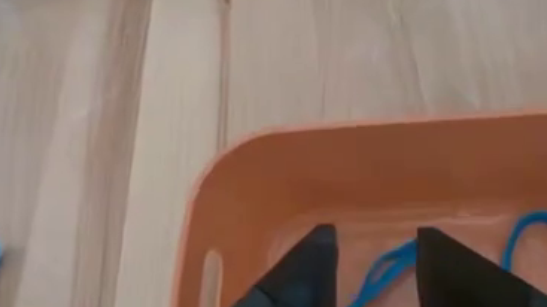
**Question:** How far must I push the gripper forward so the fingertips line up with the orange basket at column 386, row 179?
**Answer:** 70 millimetres

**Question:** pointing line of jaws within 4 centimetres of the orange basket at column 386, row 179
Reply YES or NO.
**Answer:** YES

